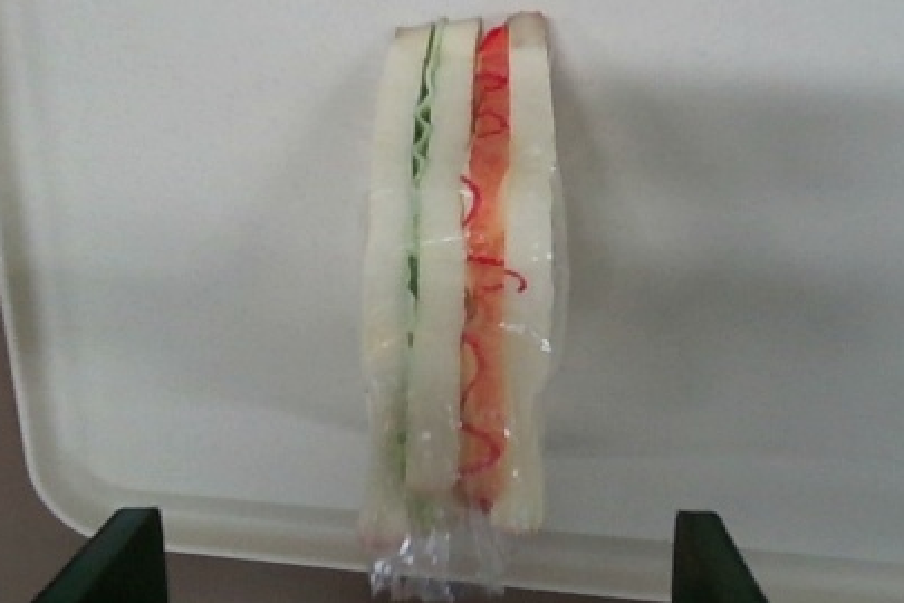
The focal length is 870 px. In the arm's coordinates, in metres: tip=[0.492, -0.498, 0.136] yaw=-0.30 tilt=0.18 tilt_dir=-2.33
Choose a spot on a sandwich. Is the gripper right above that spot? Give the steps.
Sandwich: pixel (460, 300)
Where the gripper would land: (453, 404)
Error right in the image ~ 0.000 m
Error up in the image ~ 0.020 m
Image right, in the arm's axes = (cos(yaw), sin(yaw)) = (cos(-0.30), sin(-0.30)) = (0.955, -0.296)
Image up, in the arm's axes = (-sin(yaw), cos(yaw)) = (0.296, 0.955)
Move = error right * image right + error up * image up = 0.000 * (0.955, -0.296) + 0.020 * (0.296, 0.955) = (0.006, 0.019) m
New position = tip + move = (0.492, -0.498) + (0.006, 0.019) = (0.498, -0.479) m
Length of the move = sqrt(0.006**2 + 0.019**2) = 0.01992 m
Lined up (within 0.02 m)? 0.01992 < 0.02, so yes
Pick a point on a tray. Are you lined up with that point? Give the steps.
Tray: pixel (842, 141)
Where the gripper would land: (453, 404)
Error right in the image ~ 0.111 m
Error up in the image ~ 0.045 m
Image right, in the arm's axes = (cos(yaw), sin(yaw)) = (cos(-0.30), sin(-0.30)) = (0.955, -0.296)
Image up, in the arm's axes = (-sin(yaw), cos(yaw)) = (0.296, 0.955)
Move = error right * image right + error up * image up = 0.111 * (0.955, -0.296) + 0.045 * (0.296, 0.955) = (0.119, 0.010) m
New position = tip + move = (0.492, -0.498) + (0.119, 0.010) = (0.611, -0.488) m
Length of the move = sqrt(0.119**2 + 0.010**2) = 0.119 m
Lined up (within 0.02 m)? 0.119 >= 0.02, so no
